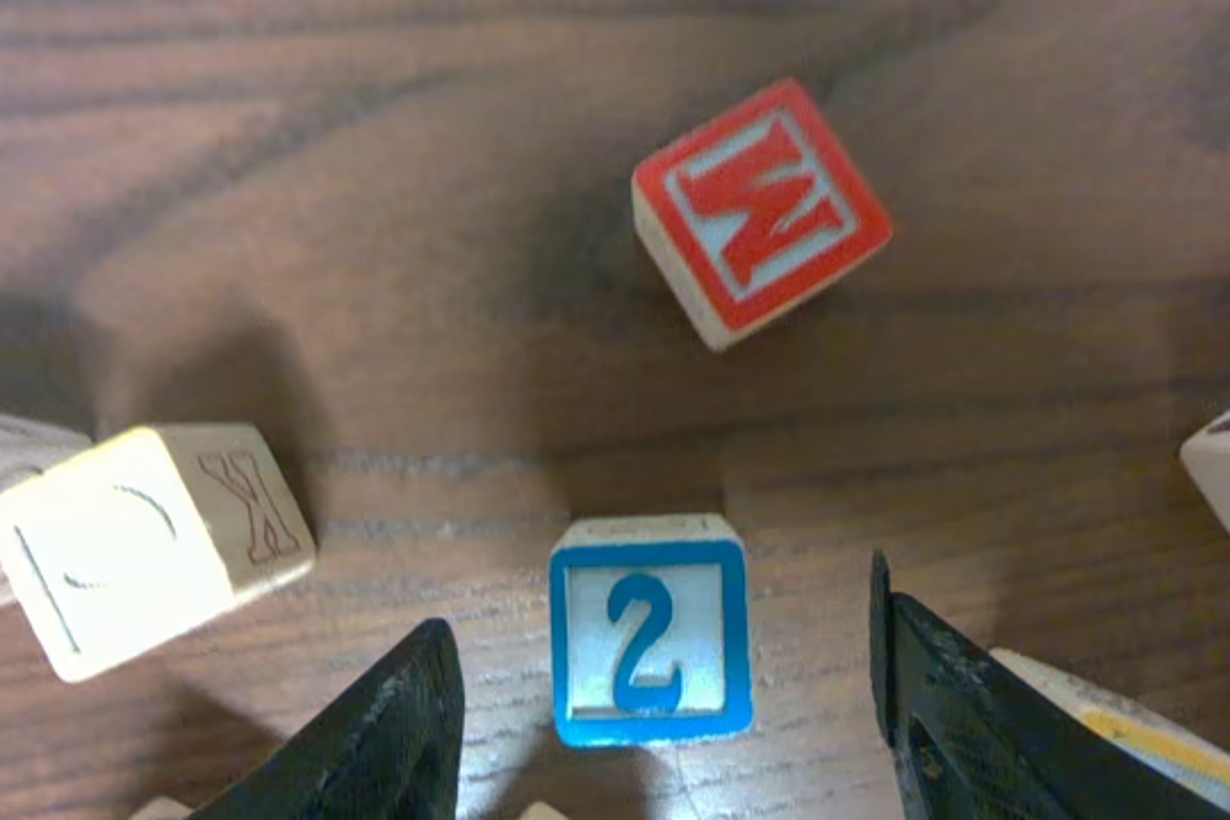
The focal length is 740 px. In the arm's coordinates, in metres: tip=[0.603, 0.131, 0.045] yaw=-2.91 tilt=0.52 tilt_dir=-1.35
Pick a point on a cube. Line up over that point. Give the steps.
Cube: pixel (151, 534)
Where the gripper would land: (647, 650)
Offset right in the image ≈ -0.075 m
Offset up in the image ≈ 0.016 m
Image right, in the arm's axes = (cos(yaw), sin(yaw)) = (cos(-2.91), sin(-2.91)) = (-0.973, -0.230)
Image up, in the arm's axes = (-sin(yaw), cos(yaw)) = (0.230, -0.973)
Move = offset right * image right + offset up * image up = -0.075 * (-0.973, -0.230) + 0.016 * (0.230, -0.973) = (0.077, 0.002) m
New position = tip + move = (0.603, 0.131) + (0.077, 0.002) = (0.680, 0.133) m
Length of the move = sqrt(0.077^2 + 0.002^2) = 0.077 m
Lined up before moving (within 0.02 m)? 0.077 >= 0.02, so no
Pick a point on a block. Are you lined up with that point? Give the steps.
Block: pixel (759, 212)
Where the gripper would land: (647, 650)
Offset right in the image ≈ 0.017 m
Offset up in the image ≈ 0.066 m
Image right, in the arm's axes = (cos(yaw), sin(yaw)) = (cos(-2.91), sin(-2.91)) = (-0.973, -0.230)
Image up, in the arm's axes = (-sin(yaw), cos(yaw)) = (0.230, -0.973)
Move = offset right * image right + offset up * image up = 0.017 * (-0.973, -0.230) + 0.066 * (0.230, -0.973) = (-0.001, -0.068) m
New position = tip + move = (0.603, 0.131) + (-0.001, -0.068) = (0.602, 0.063) m
Length of the move = sqrt((-0.001)^2 + (-0.068)^2) = 0.068 m
Lined up (within 0.02 m)? 0.068 >= 0.02, so no
